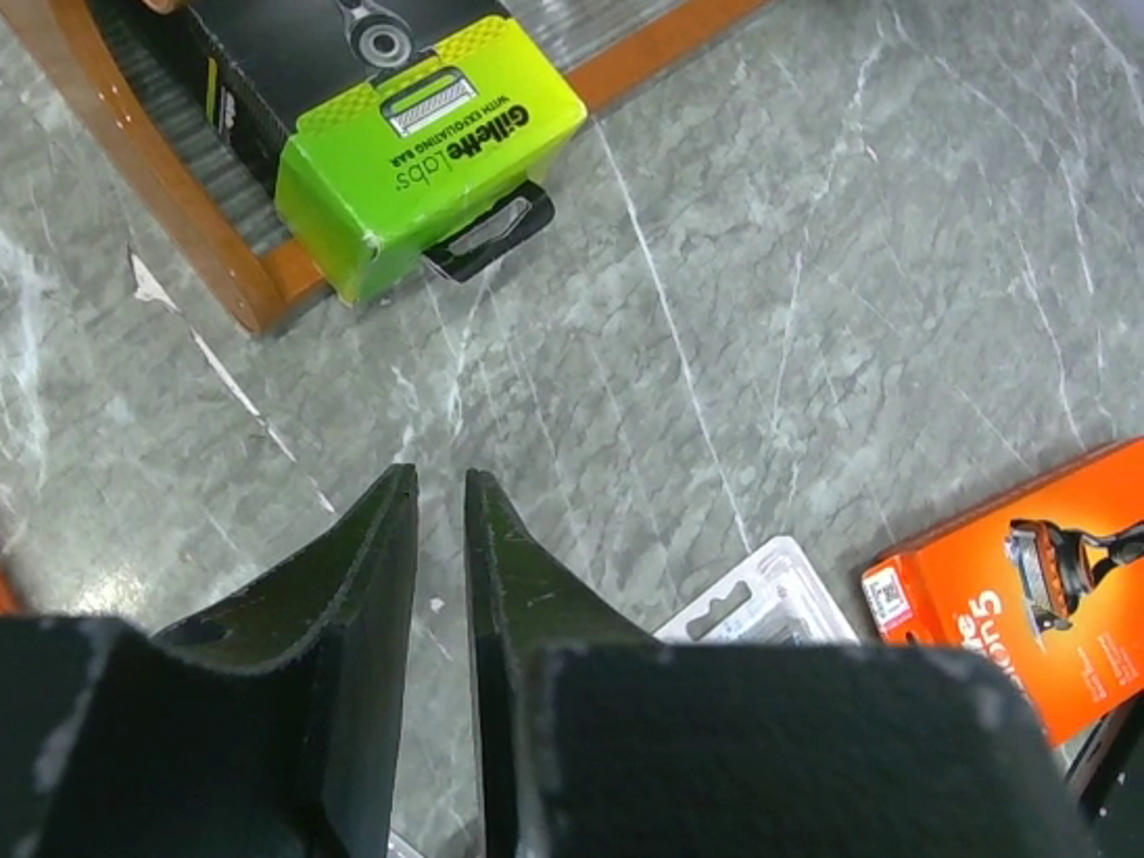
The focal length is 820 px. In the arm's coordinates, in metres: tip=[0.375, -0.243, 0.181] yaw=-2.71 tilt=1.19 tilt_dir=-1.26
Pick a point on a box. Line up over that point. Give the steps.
Box: pixel (1030, 583)
Going straight down, the gripper lands at: (331, 560)
Error right in the image ≈ 0.313 m
Error up in the image ≈ -0.002 m
Image right, in the arm's axes = (cos(yaw), sin(yaw)) = (cos(-2.71), sin(-2.71)) = (-0.908, -0.418)
Image up, in the arm's axes = (-sin(yaw), cos(yaw)) = (0.418, -0.908)
Move = error right * image right + error up * image up = 0.313 * (-0.908, -0.418) + (-0.002) * (0.418, -0.908) = (-0.285, -0.129) m
New position = tip + move = (0.375, -0.243) + (-0.285, -0.129) = (0.090, -0.372) m
Length of the move = sqrt((-0.285)^2 + (-0.129)^2) = 0.313 m
Lined up before the move (within 0.02 m)? 0.313 >= 0.02, so no
